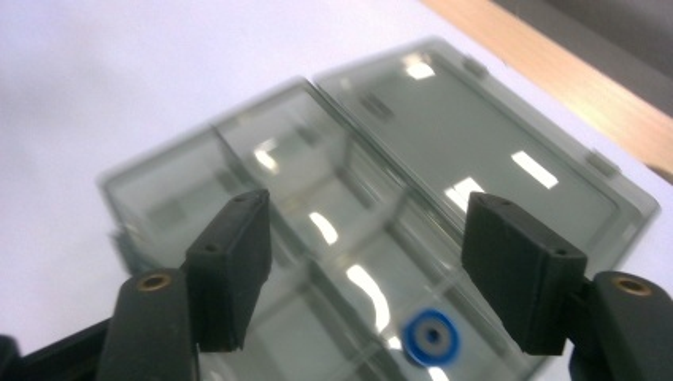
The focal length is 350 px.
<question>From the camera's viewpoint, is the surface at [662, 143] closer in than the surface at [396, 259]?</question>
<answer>no</answer>
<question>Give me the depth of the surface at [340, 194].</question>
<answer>0.224 metres</answer>
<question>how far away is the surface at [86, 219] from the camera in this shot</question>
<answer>0.208 metres</answer>
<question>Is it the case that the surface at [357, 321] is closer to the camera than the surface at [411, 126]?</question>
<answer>yes</answer>
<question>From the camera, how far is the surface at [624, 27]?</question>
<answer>1.505 metres</answer>
